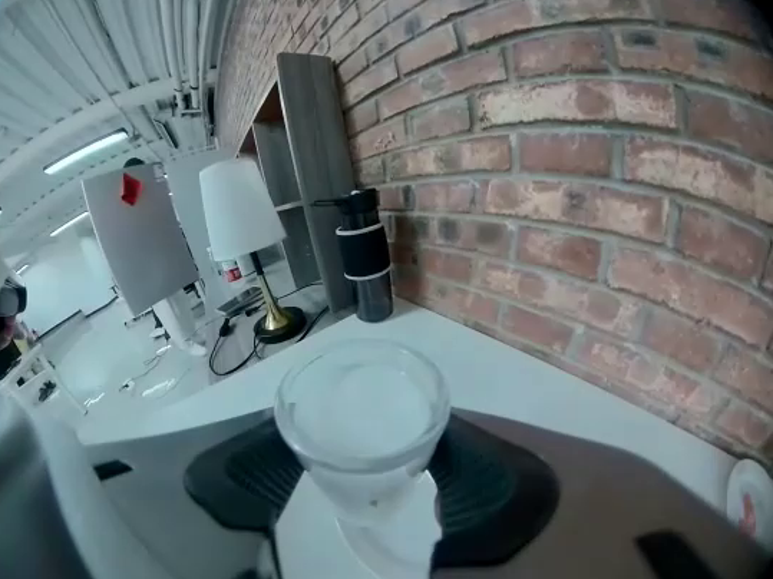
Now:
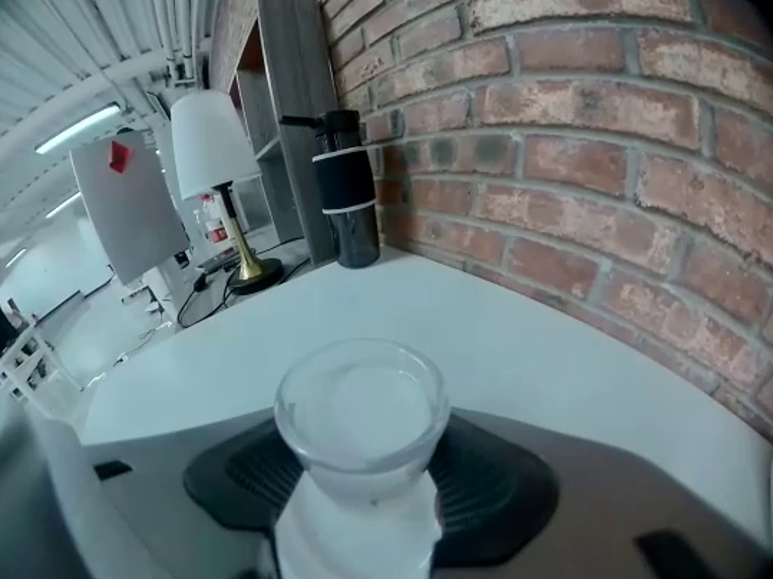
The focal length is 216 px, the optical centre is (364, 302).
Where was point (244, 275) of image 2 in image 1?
[270, 326]
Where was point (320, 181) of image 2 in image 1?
[343, 251]
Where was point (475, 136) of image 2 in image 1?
[477, 221]
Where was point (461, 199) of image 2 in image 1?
[463, 270]
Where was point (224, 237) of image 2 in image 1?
[238, 276]
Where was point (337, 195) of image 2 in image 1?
[358, 264]
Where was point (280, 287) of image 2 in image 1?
[305, 339]
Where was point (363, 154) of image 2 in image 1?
[381, 229]
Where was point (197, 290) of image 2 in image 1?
[222, 334]
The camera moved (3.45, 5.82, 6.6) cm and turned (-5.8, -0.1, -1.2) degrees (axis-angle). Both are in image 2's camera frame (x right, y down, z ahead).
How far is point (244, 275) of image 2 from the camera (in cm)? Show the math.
In image 1: (270, 326)
Lens distortion: too large to triangulate
Estimated depth ≈ 42.3 cm
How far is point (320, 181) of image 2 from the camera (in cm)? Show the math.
In image 1: (343, 251)
Lens distortion: too large to triangulate
Estimated depth ≈ 31.0 cm
